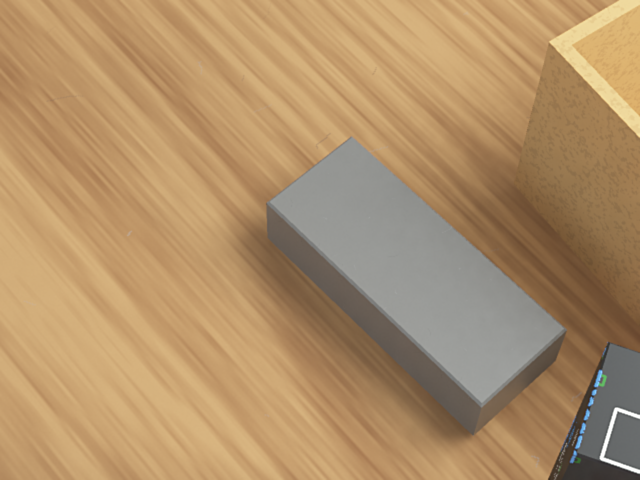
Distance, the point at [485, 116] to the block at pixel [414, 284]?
around 13.1 cm
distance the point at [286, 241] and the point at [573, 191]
around 13.9 cm
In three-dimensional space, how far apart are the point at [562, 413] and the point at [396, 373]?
around 8.0 cm
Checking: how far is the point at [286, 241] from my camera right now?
around 70.8 cm
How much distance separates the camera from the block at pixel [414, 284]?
around 67.5 cm
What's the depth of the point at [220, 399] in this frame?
around 68.6 cm
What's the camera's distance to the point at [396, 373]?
around 69.3 cm
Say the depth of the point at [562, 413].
around 68.5 cm
